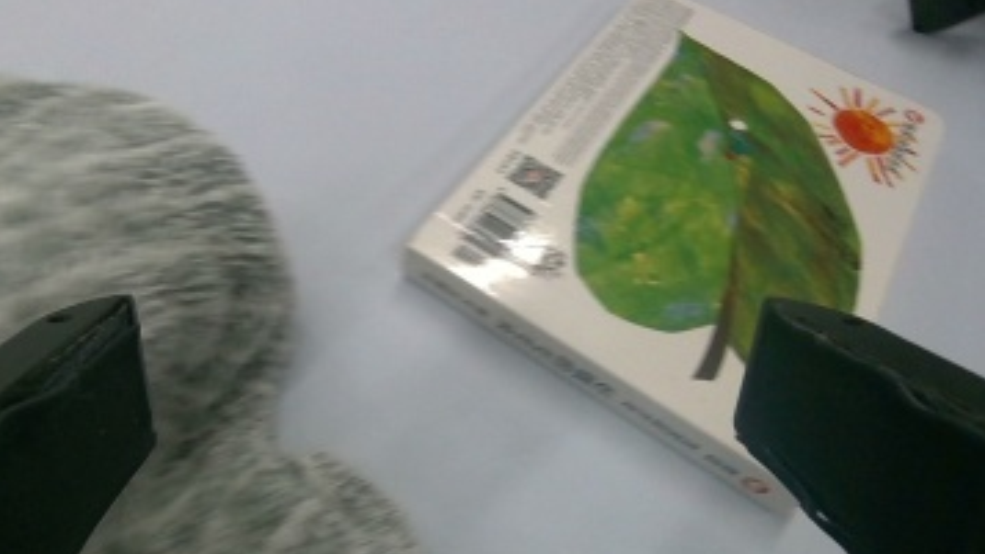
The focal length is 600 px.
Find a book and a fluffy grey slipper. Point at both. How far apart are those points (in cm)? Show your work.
Book: pixel (699, 183), depth ≈ 20.1 cm
Fluffy grey slipper: pixel (78, 199), depth ≈ 12.5 cm
Gap in the image plane ≈ 16.9 cm
Depth gap = 20.1 - 12.5 = 7.6 cm
Distance = √(gap in the image plane² + depth gap²) = √(16.9² + 7.6²) = 18.5 cm
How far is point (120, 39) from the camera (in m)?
0.24
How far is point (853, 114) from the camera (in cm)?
22.4
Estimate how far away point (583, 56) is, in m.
0.23
